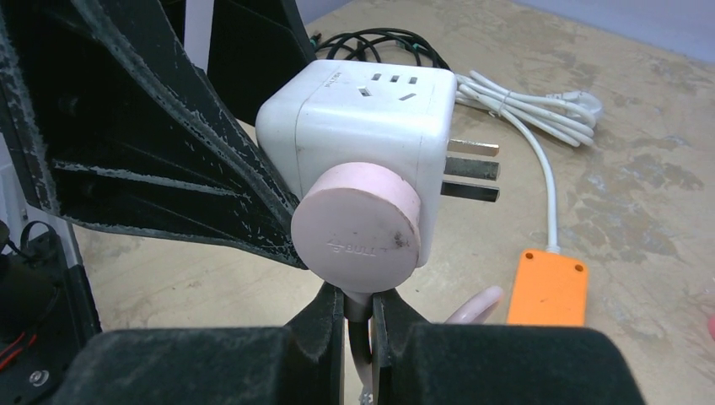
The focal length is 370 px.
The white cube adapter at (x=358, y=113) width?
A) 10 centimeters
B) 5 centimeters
B
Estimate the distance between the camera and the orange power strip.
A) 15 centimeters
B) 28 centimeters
B
